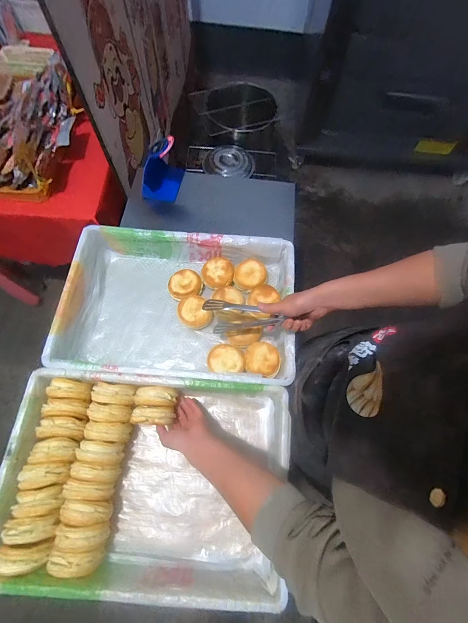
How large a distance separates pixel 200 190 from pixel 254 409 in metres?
0.843

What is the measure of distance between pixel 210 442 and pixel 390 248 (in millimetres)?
1885

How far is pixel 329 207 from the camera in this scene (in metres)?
2.223

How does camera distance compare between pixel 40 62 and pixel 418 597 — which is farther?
pixel 40 62

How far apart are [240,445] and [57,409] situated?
1.432 ft

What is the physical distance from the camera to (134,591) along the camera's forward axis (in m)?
0.454

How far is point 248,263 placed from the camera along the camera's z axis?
837 mm

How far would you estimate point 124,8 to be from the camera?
1073 mm

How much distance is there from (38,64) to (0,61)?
0.585 feet

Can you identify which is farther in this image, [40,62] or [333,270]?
[333,270]

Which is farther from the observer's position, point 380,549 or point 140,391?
point 140,391

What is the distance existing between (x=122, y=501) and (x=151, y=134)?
155.3cm

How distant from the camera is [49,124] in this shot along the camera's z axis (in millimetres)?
1223

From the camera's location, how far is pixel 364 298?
1.629 ft

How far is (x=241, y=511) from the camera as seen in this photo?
1.344 ft

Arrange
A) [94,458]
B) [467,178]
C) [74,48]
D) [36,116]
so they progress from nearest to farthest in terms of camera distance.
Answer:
[94,458] < [74,48] < [36,116] < [467,178]

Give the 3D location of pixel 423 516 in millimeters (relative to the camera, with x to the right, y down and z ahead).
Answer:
(146, 158, 190)

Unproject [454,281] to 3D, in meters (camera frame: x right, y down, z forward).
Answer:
(0.348, -0.044, 0.422)

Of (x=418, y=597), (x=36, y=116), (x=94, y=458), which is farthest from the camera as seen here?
(x=36, y=116)

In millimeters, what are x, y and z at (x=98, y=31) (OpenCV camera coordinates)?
(-423, -869, 917)

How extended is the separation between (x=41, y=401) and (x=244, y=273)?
24.24 inches

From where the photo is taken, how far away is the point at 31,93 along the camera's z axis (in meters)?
1.266

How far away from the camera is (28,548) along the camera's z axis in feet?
1.599
